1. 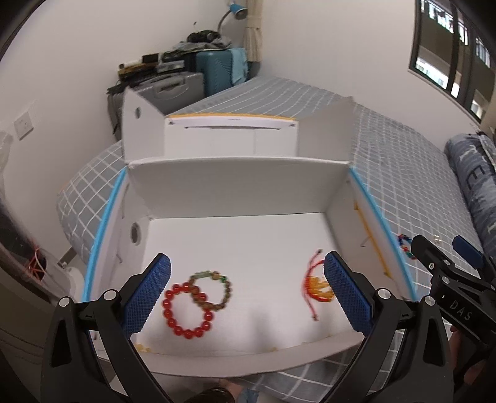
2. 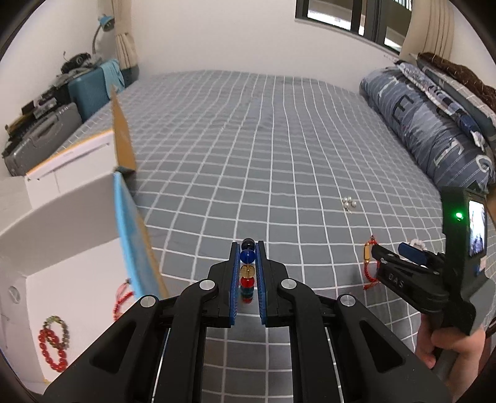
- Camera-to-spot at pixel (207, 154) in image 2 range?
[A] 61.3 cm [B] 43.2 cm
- B
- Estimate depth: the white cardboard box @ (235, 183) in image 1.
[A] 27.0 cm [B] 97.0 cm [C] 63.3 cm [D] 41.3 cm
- A
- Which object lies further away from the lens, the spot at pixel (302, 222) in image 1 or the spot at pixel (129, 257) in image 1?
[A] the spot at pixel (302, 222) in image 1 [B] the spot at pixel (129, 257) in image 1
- A
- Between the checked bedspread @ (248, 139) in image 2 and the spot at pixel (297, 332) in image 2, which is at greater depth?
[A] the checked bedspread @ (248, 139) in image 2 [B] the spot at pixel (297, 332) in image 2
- A
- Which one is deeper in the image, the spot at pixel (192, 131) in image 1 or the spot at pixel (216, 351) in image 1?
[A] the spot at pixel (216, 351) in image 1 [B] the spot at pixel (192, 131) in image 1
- B
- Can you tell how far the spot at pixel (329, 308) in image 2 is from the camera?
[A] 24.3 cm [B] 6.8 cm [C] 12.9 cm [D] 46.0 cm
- B
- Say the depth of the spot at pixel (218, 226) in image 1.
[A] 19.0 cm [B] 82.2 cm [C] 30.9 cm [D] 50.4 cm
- C
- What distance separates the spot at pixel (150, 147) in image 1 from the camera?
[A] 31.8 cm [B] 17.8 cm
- A
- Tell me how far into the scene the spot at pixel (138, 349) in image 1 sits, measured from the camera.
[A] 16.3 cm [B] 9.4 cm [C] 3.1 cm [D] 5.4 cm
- A
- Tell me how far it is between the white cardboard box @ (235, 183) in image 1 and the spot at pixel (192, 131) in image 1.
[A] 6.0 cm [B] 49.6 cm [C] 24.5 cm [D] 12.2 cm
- C
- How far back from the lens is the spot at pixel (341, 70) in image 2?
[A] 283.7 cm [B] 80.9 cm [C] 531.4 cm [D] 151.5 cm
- B
